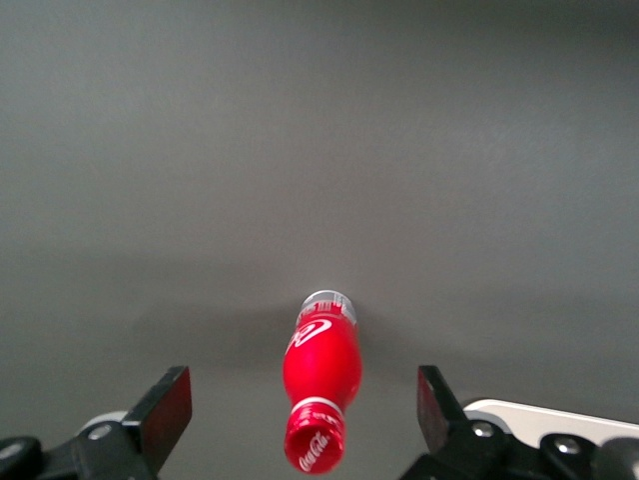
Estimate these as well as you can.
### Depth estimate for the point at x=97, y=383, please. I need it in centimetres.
Estimated at 37.7 centimetres.

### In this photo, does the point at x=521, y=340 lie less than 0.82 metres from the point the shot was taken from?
yes

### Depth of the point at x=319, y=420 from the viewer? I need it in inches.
The depth is 7.2 inches.

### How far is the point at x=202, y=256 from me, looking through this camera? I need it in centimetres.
That's 35.9 centimetres.

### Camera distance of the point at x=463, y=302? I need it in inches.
Looks like 14.1 inches.

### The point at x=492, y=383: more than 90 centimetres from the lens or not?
no

